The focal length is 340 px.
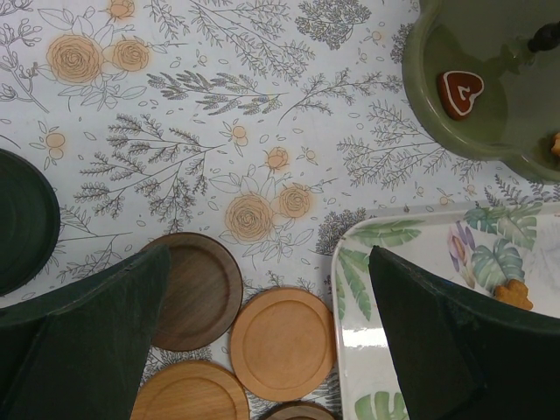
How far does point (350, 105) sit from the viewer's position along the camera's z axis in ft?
1.01

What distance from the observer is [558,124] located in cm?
35.1

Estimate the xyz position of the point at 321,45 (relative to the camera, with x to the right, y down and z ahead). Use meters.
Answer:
(0.044, -0.151, 0.307)

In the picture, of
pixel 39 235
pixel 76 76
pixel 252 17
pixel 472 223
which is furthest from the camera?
pixel 472 223

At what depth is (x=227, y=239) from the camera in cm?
27.6

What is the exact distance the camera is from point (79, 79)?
10.28 inches

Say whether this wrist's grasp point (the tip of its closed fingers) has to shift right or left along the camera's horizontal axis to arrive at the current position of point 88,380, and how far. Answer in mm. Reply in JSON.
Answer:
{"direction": "left", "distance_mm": 45}

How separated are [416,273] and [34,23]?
1.037 ft

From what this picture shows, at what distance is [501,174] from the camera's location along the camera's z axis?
33.9 cm

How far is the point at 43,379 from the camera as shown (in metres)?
0.07

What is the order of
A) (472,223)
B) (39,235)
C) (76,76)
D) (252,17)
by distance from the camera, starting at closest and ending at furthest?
1. (39,235)
2. (76,76)
3. (252,17)
4. (472,223)

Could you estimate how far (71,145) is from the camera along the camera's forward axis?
0.26 metres

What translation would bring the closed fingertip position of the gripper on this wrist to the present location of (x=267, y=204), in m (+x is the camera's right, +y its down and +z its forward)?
(-0.003, -0.025, 0.136)

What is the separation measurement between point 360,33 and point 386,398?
0.33m

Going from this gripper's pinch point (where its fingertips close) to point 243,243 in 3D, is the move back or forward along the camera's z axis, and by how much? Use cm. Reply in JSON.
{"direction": "forward", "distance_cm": 12.9}

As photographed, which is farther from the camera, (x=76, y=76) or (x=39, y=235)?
(x=76, y=76)

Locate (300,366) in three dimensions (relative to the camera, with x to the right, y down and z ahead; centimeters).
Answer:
(2.2, 12.3, 27.5)

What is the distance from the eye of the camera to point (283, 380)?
0.889ft

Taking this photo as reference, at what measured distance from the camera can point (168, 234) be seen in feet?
0.86

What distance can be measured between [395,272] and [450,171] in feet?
0.81

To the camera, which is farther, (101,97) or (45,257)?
(101,97)

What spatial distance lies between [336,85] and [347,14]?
71 millimetres

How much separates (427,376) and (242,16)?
0.30 meters

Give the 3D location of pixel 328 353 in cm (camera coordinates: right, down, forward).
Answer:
(4.5, 11.5, 27.9)

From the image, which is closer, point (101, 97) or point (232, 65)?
point (101, 97)

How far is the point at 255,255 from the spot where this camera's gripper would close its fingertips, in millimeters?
132

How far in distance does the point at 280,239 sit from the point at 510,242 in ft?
0.74
